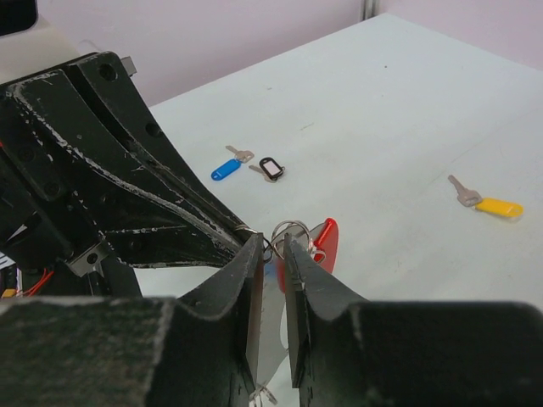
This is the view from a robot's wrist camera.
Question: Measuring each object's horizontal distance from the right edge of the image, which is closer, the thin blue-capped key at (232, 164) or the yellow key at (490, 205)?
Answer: the yellow key

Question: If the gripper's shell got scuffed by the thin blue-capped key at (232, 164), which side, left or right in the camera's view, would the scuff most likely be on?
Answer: left

